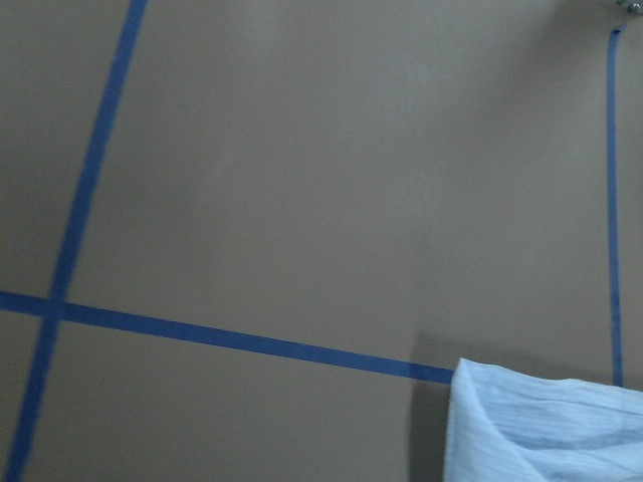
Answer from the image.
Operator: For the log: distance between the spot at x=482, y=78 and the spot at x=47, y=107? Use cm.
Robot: 31.7cm.
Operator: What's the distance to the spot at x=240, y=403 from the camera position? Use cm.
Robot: 28.1cm.
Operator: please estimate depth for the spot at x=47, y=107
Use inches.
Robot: 11.1in.
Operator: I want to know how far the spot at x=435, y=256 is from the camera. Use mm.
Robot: 337mm.
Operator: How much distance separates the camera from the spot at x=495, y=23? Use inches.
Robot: 15.6in.
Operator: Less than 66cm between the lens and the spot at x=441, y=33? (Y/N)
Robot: Y.
